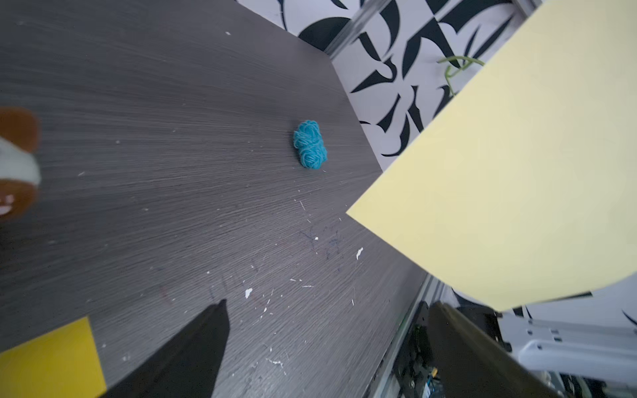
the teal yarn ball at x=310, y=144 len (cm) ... 9
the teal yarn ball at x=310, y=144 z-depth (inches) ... 16
